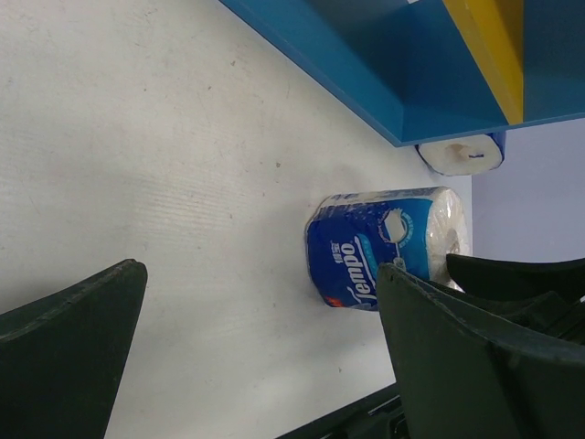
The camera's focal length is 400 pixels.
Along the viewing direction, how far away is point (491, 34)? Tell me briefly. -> Point (491, 34) is at a depth of 32.1 centimetres.
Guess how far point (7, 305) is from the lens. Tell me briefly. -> In this image, the depth of point (7, 305) is roughly 17.5 centimetres.
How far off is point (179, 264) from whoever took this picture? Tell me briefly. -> Relative to the camera, point (179, 264) sits at a depth of 25.1 centimetres.
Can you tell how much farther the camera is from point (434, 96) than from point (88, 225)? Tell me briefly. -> How much farther point (434, 96) is than point (88, 225) from the camera: 28.2 centimetres.
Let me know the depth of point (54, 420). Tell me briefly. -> From the viewpoint of this photo, point (54, 420) is 8.6 centimetres away.
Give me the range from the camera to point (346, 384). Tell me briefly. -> In this image, the depth of point (346, 384) is roughly 40.3 centimetres.
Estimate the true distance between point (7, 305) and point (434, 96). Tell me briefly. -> distance from point (7, 305) to point (434, 96) is roughly 47.5 centimetres
